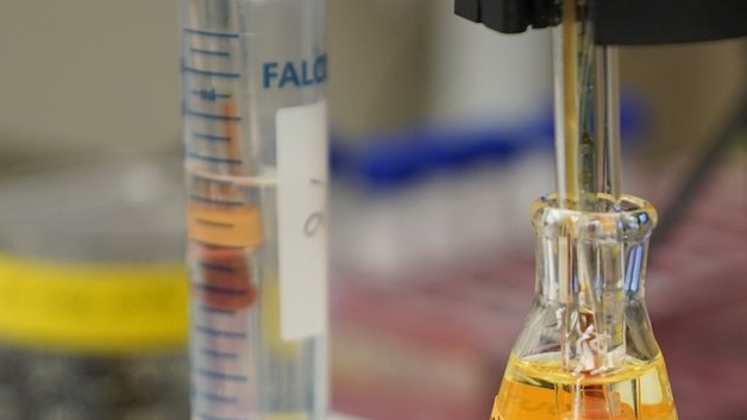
distance from camera to the white label on tube at (301, 219) (cm) = 48.7
longest side of the white label on tube at (301, 219) (cm) = 5.0
